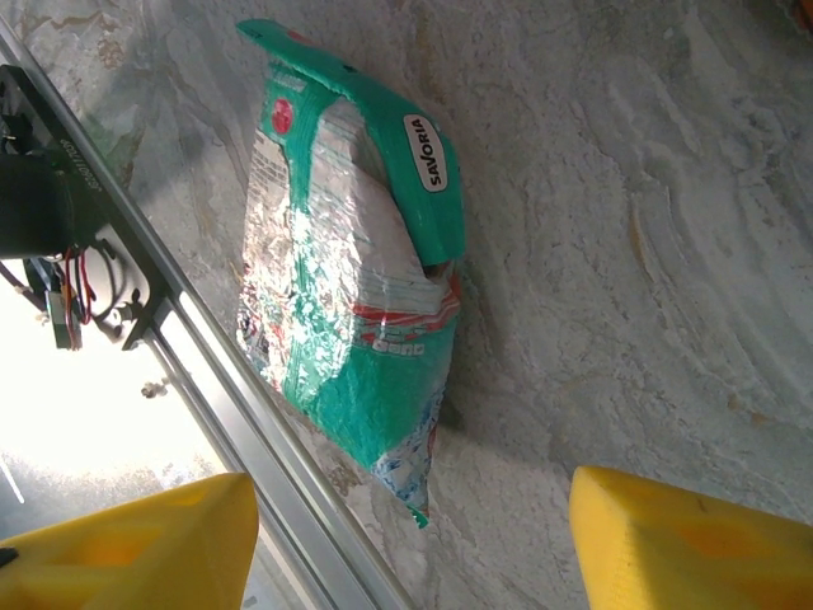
Which sideways direction, left or right, would bring the gripper nearer to the rail at [241, 420] as the camera sees it?

left

Suppose the gripper picks items starting from the bottom of the frame and working up. Which of the teal packet at [356, 305] or the rail at [241, 420] does it pick first?

the rail

Would an on-camera flash light the rail at [241, 420] more strongly than the teal packet at [356, 305]?

no

Does reaching the rail at [241, 420] with the camera take a longer move than reaching the teal packet at [356, 305]?

yes

